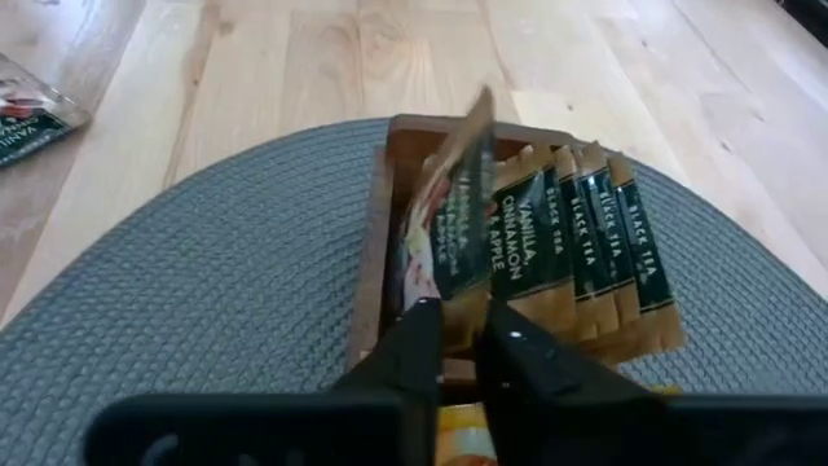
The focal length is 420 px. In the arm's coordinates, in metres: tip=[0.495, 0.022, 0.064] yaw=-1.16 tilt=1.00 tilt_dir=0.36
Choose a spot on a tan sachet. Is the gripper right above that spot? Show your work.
Tan sachet: pixel (450, 221)
Going straight down, the gripper lands at: (457, 309)
Gap right in the picture ≈ -0.004 m
Gap up in the picture ≈ 0.014 m
Picture right, in the arm's axes = (cos(yaw), sin(yaw)) = (cos(-1.16), sin(-1.16)) = (0.399, -0.917)
Picture up, in the arm's axes = (-sin(yaw), cos(yaw)) = (0.917, 0.399)
Move = gap right * picture right + gap up * picture up = -0.004 * (0.399, -0.917) + 0.014 * (0.917, 0.399) = (0.011, 0.009) m
Target = tip + move = (0.495, 0.022) + (0.011, 0.009) = (0.506, 0.031) m
Length of the move = sqrt(0.011^2 + 0.009^2) = 0.014 m
Lined up (within 0.02 m)? 0.014 < 0.02, so yes
